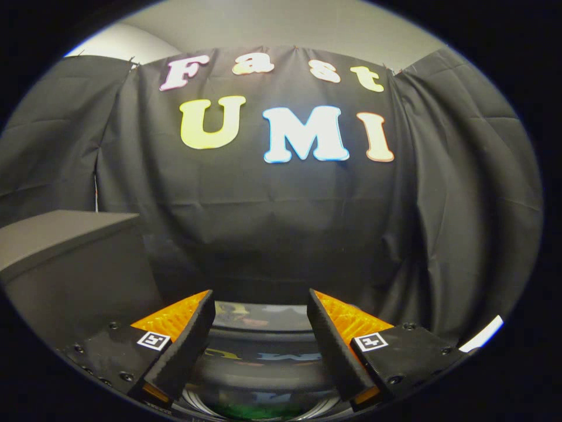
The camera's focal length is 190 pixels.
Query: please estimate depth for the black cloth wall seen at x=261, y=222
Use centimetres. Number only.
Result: 77.6
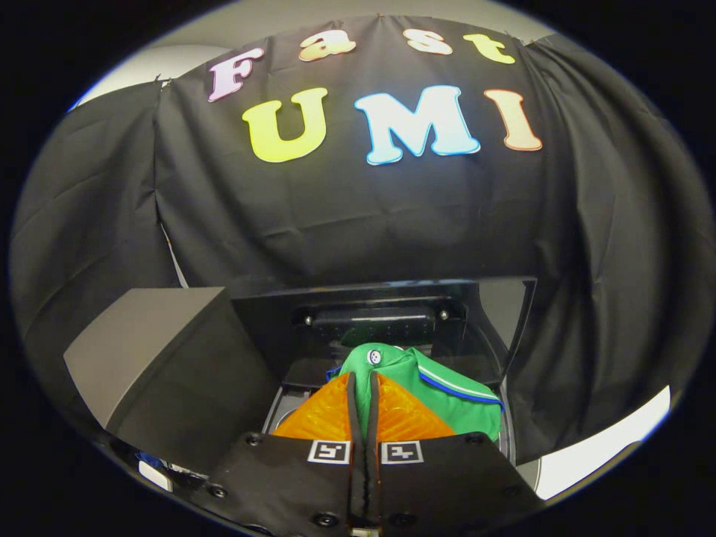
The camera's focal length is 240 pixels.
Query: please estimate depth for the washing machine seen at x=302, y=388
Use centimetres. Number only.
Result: 39.1
